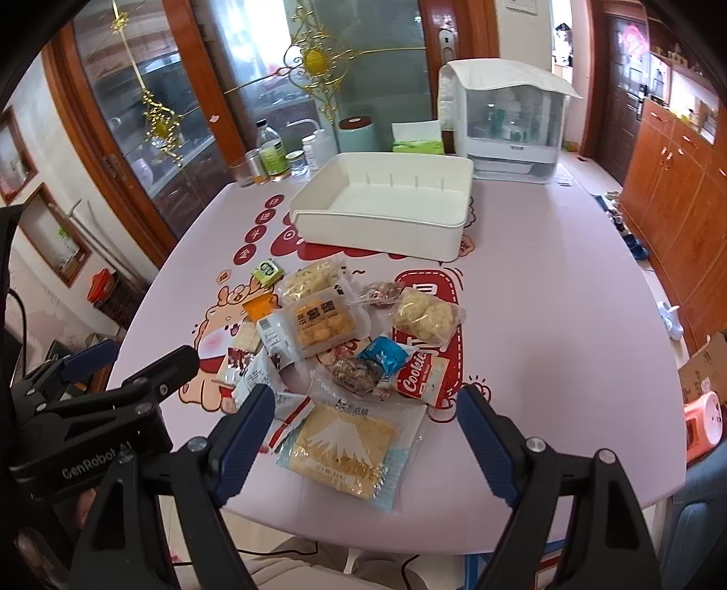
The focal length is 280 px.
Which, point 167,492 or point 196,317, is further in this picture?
point 196,317

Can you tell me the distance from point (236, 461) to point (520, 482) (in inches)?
3.53

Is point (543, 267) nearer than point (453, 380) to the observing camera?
No

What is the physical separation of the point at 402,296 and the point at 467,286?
0.363ft

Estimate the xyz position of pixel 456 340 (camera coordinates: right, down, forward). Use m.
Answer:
(0.123, 0.038, 0.357)

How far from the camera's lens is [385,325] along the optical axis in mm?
389

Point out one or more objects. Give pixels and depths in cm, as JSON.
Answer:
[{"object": "blue foil wrapper", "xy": [381, 354], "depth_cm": 31.6}, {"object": "brown nut bar", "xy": [352, 374], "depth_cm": 32.3}]

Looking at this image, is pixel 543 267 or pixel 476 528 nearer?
pixel 476 528

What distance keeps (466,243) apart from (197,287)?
546 millimetres

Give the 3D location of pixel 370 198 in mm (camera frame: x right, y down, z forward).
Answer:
(13, -253, 579)

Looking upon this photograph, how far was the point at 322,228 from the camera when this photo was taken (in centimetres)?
46.6

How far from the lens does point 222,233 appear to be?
2.052 feet

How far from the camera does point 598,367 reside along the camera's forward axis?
28.5 cm

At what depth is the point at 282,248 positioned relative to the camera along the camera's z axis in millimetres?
534

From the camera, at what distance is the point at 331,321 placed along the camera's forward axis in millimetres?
358

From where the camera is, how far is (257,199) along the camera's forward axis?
686 mm

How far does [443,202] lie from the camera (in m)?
0.532

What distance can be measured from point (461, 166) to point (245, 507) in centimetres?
69.2
